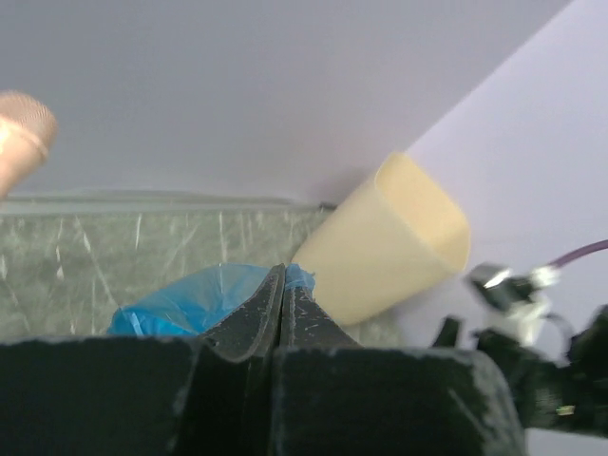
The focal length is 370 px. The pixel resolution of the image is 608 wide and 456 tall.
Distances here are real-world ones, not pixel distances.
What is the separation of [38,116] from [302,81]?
1.185 ft

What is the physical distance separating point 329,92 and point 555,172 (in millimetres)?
410

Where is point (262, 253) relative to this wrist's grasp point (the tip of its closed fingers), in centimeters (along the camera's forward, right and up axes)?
(56.4, -7.1, -2.6)

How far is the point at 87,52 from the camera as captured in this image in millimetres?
385

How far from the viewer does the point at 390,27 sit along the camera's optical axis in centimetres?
51.0

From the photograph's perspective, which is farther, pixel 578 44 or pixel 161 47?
pixel 578 44

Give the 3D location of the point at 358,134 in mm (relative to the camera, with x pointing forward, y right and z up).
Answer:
(718, 108, 185)

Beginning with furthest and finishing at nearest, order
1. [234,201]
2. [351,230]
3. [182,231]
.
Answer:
[234,201] > [182,231] > [351,230]

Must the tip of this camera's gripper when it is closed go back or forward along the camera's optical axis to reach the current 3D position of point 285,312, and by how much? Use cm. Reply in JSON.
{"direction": "back", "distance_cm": 5.1}

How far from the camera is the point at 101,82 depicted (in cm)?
42.2

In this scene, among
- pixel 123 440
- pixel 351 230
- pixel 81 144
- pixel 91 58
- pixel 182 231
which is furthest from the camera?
pixel 182 231

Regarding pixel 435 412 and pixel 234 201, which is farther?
pixel 234 201

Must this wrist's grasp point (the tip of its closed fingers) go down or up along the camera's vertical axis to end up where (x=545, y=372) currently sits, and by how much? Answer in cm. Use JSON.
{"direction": "down", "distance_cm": 10.5}

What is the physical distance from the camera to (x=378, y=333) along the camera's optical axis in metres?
0.777

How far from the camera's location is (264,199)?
0.802 m

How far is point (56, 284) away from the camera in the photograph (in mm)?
475

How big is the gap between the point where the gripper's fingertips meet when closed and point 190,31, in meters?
0.372

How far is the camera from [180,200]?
670 mm

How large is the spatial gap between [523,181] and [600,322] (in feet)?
1.364

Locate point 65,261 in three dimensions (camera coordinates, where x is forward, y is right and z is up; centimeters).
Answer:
(49.7, -32.0, -4.2)

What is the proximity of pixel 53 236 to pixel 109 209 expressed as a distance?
0.303ft

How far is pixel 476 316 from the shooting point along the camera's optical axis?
2.406ft

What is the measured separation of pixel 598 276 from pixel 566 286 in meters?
0.048

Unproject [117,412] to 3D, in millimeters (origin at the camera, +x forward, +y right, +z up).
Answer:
(30, -15, -15)

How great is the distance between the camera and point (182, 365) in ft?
0.111

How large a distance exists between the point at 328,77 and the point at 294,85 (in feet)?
0.175

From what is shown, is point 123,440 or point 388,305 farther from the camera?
point 388,305
